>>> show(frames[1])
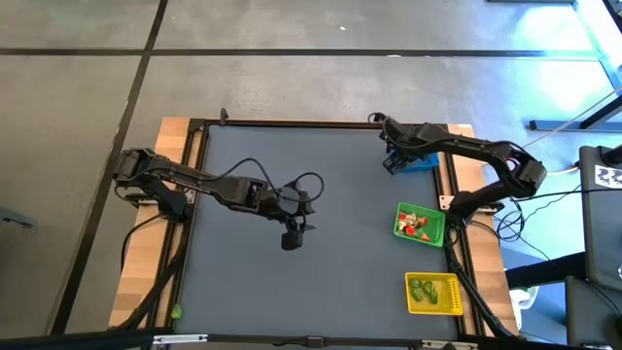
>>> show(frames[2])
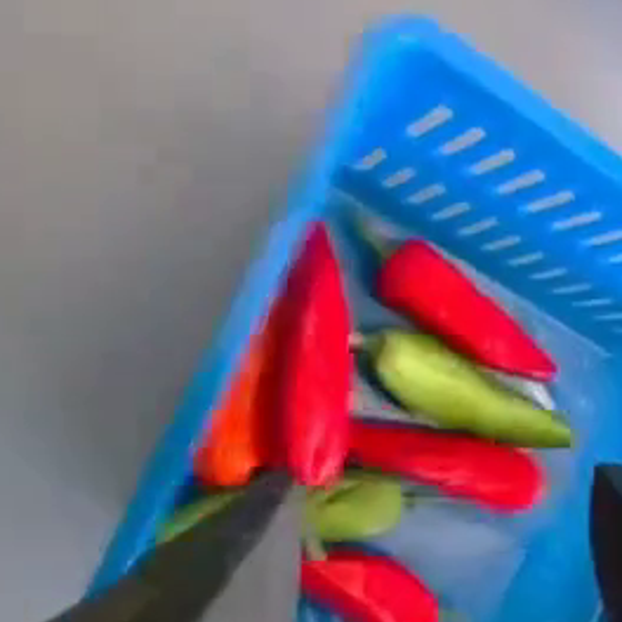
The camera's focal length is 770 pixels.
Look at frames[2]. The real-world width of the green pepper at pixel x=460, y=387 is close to 1.6 centimetres.
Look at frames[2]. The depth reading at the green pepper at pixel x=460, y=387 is 17.2 centimetres.
